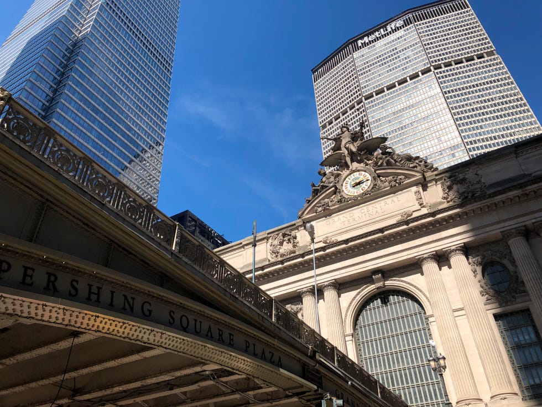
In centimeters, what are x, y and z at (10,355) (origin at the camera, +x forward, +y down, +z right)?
(809, 292, -502)

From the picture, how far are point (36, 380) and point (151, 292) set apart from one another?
388 cm

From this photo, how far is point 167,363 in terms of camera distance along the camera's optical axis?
369 inches

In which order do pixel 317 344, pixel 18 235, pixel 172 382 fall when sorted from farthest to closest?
pixel 317 344 → pixel 172 382 → pixel 18 235

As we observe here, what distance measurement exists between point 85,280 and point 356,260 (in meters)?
22.7

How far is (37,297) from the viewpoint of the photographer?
576cm

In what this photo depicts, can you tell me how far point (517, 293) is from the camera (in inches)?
867

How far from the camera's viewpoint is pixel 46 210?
659cm

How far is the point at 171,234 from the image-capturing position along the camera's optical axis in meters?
8.63

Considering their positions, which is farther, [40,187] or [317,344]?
[317,344]

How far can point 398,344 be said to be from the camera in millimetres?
24359

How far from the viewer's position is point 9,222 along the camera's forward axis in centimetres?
611

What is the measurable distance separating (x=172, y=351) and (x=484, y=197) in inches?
881

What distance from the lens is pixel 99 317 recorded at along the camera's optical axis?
6574 mm

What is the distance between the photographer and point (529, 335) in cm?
2109

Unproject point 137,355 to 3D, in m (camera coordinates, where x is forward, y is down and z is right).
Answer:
(8.55, 3.10, -2.71)

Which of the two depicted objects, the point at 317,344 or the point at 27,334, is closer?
the point at 27,334

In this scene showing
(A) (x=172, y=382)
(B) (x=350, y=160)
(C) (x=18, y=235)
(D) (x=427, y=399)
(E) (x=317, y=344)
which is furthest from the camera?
(B) (x=350, y=160)

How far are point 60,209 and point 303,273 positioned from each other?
77.4ft

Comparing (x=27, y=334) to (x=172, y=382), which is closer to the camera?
(x=27, y=334)

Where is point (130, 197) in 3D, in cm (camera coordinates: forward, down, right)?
(810, -12, -272)

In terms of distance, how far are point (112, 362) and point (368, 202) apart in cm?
2345

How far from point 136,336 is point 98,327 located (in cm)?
75
